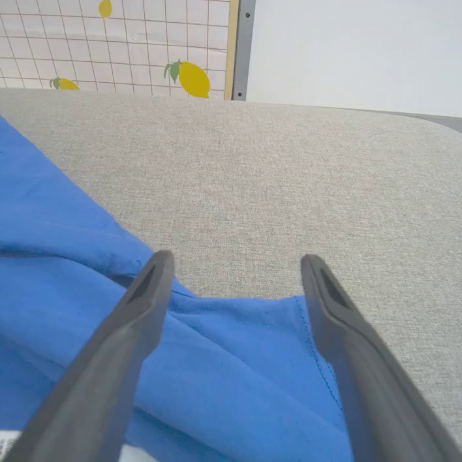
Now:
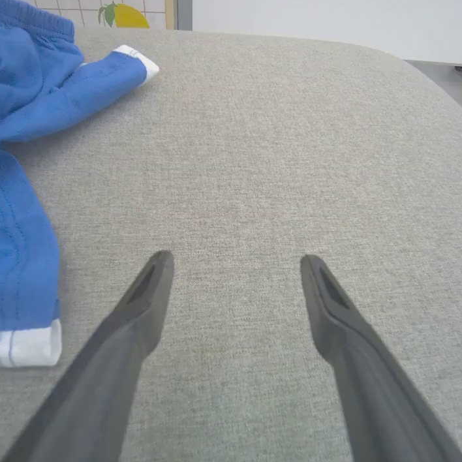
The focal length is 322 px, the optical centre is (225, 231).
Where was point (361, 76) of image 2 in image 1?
[426, 158]
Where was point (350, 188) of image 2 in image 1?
[425, 286]
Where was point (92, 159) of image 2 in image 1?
[185, 243]
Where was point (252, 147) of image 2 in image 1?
[328, 236]
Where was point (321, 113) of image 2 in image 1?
[391, 201]
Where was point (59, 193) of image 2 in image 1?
hidden
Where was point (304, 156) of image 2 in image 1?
[378, 248]
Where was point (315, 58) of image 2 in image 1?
[380, 138]
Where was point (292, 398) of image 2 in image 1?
out of view
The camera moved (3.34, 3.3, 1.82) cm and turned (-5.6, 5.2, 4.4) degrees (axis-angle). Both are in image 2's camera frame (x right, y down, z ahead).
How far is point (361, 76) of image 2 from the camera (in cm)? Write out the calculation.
In image 1: (426, 158)
Lens distortion: small
Corrected for the turn = (426, 158) rotated by (5.6, -5.2, -4.4) degrees = (385, 115)
Shift in y = 115 - 76 = 39 px
Pixels from centre = 115 - 231 = -116 px
Depth = (focal length · move down - pixels from centre · move ahead) / shift = (322 · 3.3 - (-116) · 1.82) / 39 = (1062.6 - (-211.12)) / 39 = 1273.72 / 39 = 32.7 cm
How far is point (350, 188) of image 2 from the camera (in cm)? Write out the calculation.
In image 1: (425, 286)
Lens distortion: small
Corrected for the turn = (425, 286) rotated by (5.6, -5.2, -4.4) degrees = (387, 239)
Shift in y = 239 - 188 = 51 px
Pixels from centre = 239 - 231 = 8 px
Depth = (focal length · move down - pixels from centre · move ahead) / shift = (322 · 3.3 - 8 · 1.82) / 51 = (1062.6 - 14.56) / 51 = 1048.04 / 51 = 20.5 cm
